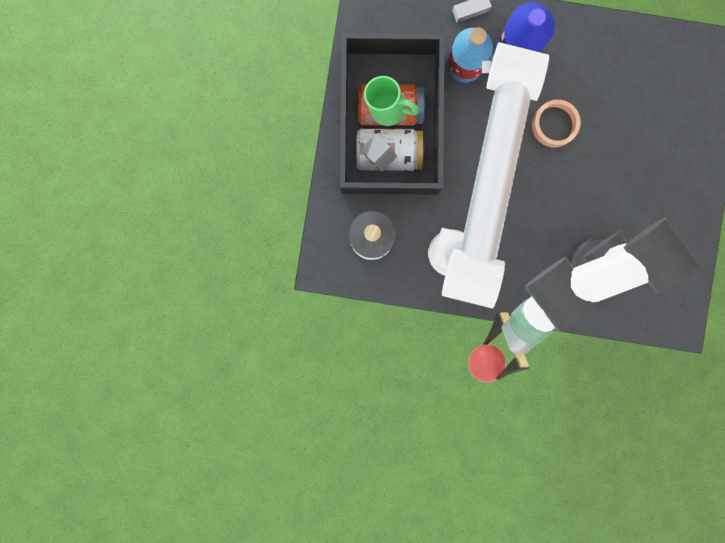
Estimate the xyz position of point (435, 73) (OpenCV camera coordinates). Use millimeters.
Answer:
(150, -407, 2571)

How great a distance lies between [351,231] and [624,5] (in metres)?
1.33

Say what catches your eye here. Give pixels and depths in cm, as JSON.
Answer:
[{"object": "bottle", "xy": [529, 27], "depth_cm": 231.7}, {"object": "jar", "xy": [400, 145], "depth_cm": 251.0}]

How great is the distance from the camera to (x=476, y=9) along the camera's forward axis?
8.389 ft

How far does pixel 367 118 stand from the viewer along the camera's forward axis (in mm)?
2527

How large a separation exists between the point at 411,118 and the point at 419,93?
54mm

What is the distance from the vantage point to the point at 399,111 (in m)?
2.46

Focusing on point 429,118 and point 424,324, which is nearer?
point 429,118

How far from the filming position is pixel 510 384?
328.1 cm

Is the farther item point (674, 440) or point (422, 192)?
point (674, 440)

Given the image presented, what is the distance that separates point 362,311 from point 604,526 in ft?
2.79

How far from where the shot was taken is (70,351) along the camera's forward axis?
328.5cm

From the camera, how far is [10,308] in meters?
3.29

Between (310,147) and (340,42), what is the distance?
71.0 centimetres

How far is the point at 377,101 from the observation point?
2508 mm

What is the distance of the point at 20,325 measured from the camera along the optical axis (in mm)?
3286

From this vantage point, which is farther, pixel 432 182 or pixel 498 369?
pixel 432 182

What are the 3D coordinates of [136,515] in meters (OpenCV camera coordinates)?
(-0.593, 0.641, 3.281)
